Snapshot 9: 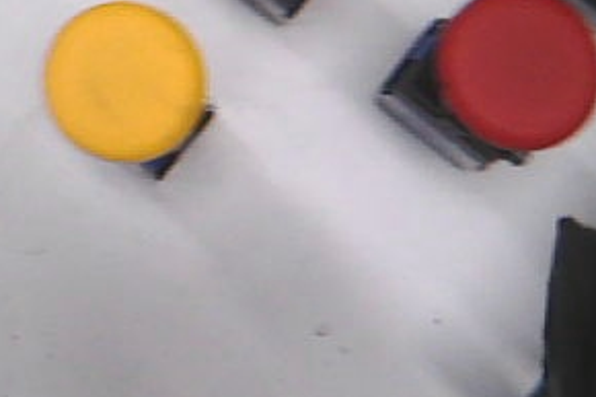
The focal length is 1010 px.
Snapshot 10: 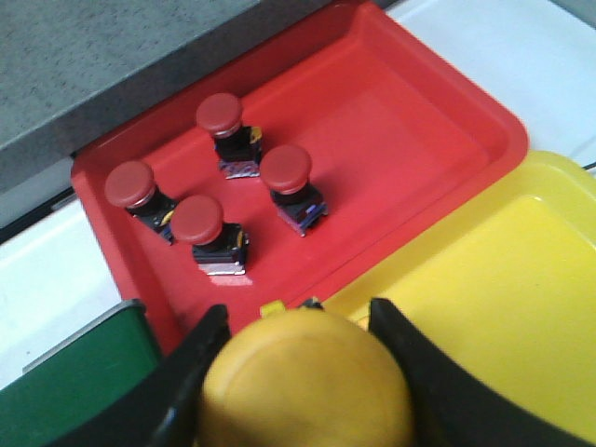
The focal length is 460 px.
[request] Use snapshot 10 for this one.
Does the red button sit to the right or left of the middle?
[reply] left
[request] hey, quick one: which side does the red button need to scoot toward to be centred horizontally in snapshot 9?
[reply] left
